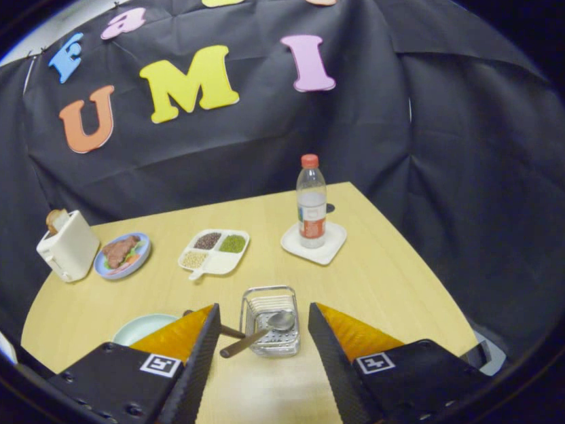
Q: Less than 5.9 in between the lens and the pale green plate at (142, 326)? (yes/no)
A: no
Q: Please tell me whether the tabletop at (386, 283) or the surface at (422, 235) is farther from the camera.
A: the surface at (422, 235)
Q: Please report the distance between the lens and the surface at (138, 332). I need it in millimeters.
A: 273 mm
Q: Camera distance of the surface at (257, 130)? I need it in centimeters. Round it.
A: 76 cm
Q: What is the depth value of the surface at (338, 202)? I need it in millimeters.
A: 645 mm
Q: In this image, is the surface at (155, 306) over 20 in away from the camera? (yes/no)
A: no
